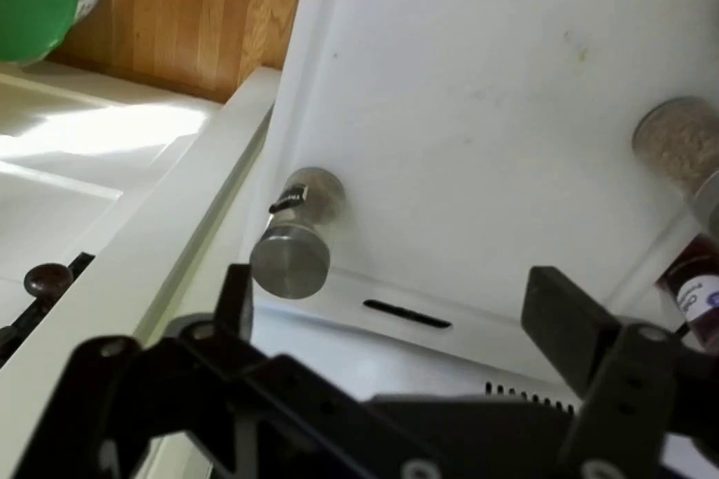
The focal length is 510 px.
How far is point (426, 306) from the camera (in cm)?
39.7
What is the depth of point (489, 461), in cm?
8.2
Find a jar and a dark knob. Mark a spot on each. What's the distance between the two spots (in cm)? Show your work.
Jar: pixel (291, 249), depth ≈ 27.7 cm
Dark knob: pixel (48, 279), depth ≈ 64.7 cm
Gap in the image plane ≈ 31.3 cm
Depth gap = 64.7 - 27.7 = 37.0 cm
Straight-line distance = sqrt(gap in the image plane^2 + depth gap^2) = sqrt(31.3^2 + 37.0^2) = 48.5 cm
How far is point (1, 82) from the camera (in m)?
1.320
